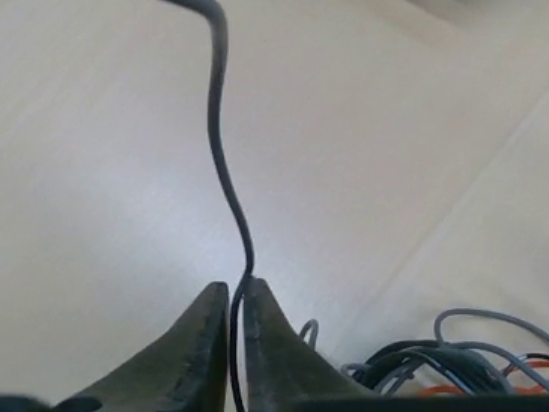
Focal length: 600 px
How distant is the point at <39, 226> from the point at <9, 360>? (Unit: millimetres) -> Approximately 49 millimetres.
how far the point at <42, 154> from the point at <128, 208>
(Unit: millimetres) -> Approximately 44 millimetres.
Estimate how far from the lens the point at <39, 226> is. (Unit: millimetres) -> Approximately 220 millimetres.
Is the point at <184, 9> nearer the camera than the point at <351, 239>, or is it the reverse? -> The point at <351, 239>.
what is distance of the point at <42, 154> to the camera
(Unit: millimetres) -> Approximately 230 millimetres.
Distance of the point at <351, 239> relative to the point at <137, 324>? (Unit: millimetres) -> Approximately 80 millimetres.
